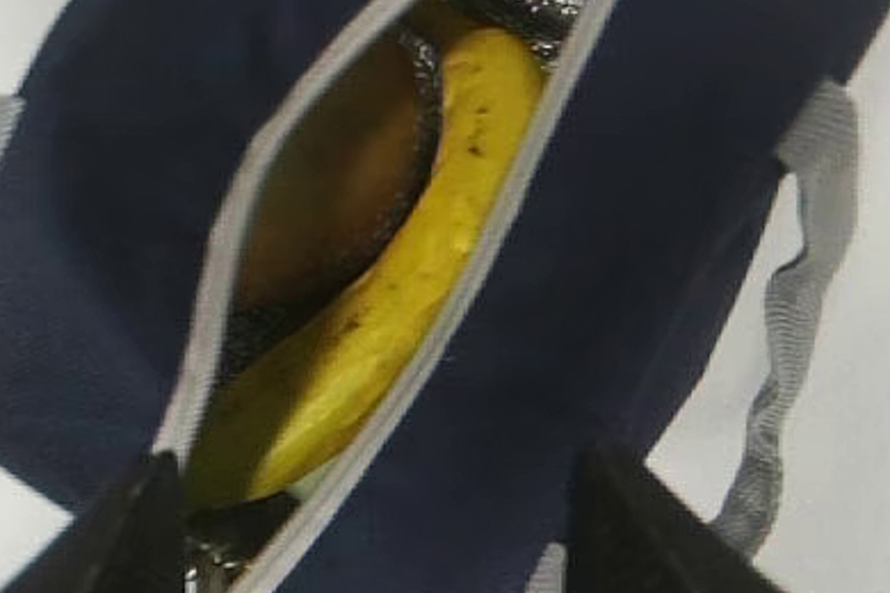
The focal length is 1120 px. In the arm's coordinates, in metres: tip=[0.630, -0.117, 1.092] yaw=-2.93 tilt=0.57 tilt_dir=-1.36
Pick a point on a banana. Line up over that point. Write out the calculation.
Banana: pixel (309, 393)
Spot straight below the gripper: (364, 496)
Error right in the image ≈ -0.011 m
Error up in the image ≈ 0.020 m
Image right, in the arm's axes = (cos(yaw), sin(yaw)) = (cos(-2.93), sin(-2.93)) = (-0.978, -0.210)
Image up, in the arm's axes = (-sin(yaw), cos(yaw)) = (0.210, -0.978)
Move = error right · image right + error up · image up = -0.011 · (-0.978, -0.210) + 0.020 · (0.210, -0.978) = (0.015, -0.017) m
Goal = tip + move = (0.630, -0.117) + (0.015, -0.017) = (0.645, -0.134) m
Length of the move = √(0.015² + (-0.017)²) = 0.023 m
Lined up to begin with (within 0.02 m)? 0.023 ≥ 0.02, so no
